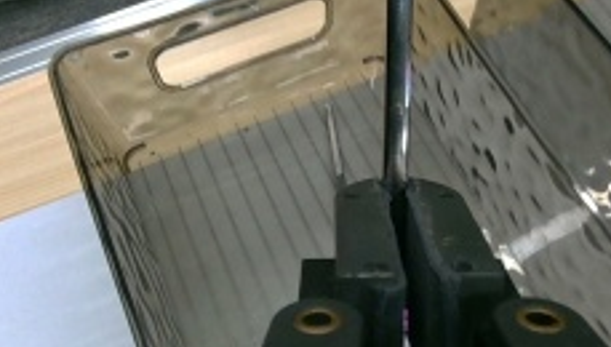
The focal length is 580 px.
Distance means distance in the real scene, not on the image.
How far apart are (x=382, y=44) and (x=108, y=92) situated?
0.136 meters

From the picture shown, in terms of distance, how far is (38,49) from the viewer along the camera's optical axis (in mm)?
1148

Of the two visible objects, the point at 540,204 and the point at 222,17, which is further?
the point at 222,17

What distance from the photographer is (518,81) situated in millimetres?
292

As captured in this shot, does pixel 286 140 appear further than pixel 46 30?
No

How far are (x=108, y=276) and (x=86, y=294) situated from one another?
0.038 ft

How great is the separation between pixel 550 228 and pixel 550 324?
0.165m

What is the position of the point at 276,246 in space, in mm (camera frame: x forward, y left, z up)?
(266, 13, -34)

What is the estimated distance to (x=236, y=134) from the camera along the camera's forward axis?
295mm

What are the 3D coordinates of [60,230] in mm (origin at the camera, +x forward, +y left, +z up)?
(275, 113, -27)

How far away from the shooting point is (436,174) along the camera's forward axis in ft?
0.916

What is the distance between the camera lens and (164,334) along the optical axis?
210 mm

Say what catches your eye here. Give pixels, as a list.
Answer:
- thin metal rod (398, 28)

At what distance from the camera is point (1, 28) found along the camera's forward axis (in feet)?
3.901

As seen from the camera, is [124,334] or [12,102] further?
[12,102]

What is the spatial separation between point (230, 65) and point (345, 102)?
6.1 cm

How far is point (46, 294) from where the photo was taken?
10.25 inches

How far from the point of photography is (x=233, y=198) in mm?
278
